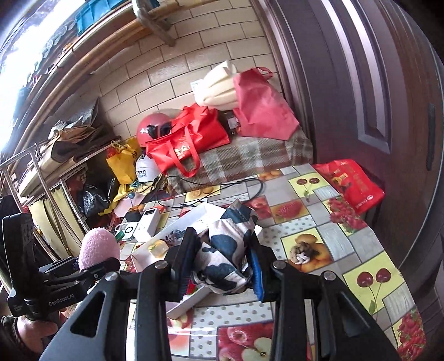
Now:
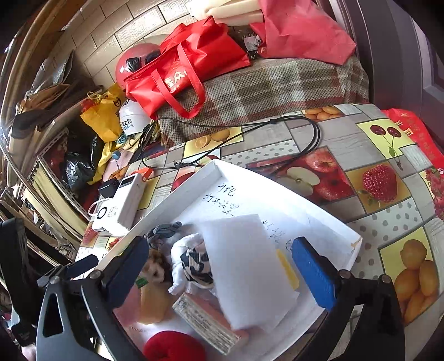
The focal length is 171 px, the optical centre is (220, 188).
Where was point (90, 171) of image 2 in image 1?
[106, 203]
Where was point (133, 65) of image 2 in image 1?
[151, 131]
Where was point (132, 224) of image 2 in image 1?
[153, 235]
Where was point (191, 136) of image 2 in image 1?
[189, 189]
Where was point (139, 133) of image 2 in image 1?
[150, 181]
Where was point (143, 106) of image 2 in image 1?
[157, 164]
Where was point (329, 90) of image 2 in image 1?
[279, 158]
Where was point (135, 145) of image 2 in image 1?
[146, 190]
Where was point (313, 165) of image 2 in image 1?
[254, 205]
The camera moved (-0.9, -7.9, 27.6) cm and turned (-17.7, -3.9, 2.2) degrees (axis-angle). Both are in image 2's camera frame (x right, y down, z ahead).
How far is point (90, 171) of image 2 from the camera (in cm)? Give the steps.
Same point in image 1: (106, 203)
Lens distortion: too large to triangulate
Depth ≈ 69.5 cm
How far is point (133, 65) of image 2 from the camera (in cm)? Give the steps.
Same point in image 1: (151, 131)
Lens distortion: too large to triangulate
Depth ≈ 45.0 cm
